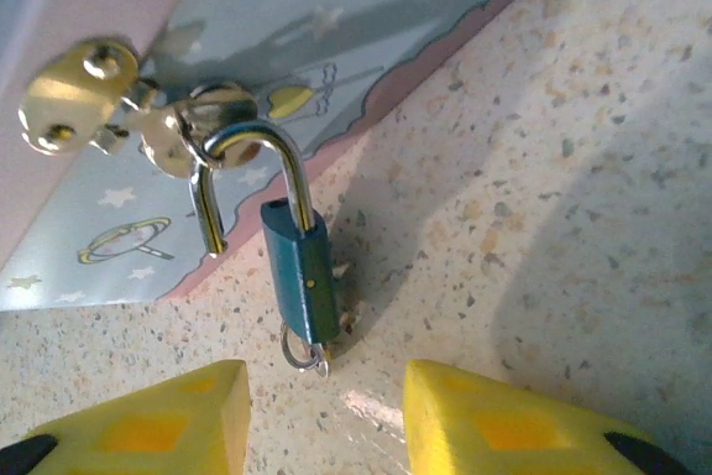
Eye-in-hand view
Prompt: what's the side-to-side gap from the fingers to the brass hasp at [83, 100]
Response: Left by 0.035 metres.

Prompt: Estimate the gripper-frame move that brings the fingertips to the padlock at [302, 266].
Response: Left by 0.005 metres, up by 0.017 metres, forward by 0.015 metres.

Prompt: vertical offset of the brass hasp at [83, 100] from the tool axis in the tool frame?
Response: Up by 0.055 metres.

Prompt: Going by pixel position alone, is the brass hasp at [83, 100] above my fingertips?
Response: Yes.

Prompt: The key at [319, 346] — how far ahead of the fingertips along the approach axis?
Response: About 0.019 metres.

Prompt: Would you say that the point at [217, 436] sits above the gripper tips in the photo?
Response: No.

